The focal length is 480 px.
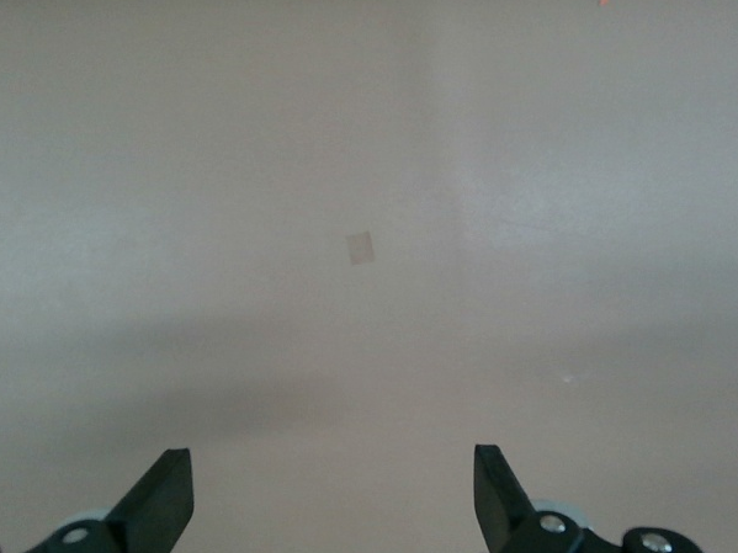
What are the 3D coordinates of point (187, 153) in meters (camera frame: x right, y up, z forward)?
(-0.172, 0.117, 0.451)

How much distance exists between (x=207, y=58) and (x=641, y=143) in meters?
0.43

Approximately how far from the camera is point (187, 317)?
0.46 metres

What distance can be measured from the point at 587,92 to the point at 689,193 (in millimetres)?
143

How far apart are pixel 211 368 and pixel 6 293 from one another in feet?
0.68

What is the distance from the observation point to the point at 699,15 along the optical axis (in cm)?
46.2

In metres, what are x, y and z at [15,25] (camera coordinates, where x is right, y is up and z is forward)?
(-0.330, 0.234, 0.439)

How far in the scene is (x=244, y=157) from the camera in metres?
0.45

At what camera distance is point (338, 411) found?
46.9 cm

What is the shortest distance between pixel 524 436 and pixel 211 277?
1.135ft

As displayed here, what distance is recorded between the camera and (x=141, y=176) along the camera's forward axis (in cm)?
45.1

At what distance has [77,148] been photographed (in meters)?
0.45

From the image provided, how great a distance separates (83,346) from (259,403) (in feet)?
0.59

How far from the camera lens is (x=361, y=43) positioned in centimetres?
45.1

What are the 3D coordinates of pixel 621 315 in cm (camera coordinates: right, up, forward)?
(25.1, -3.9, 47.4)

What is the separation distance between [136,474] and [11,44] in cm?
42.5

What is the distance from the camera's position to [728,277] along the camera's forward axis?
47.6 centimetres

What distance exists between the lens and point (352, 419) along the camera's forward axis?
47.0 cm
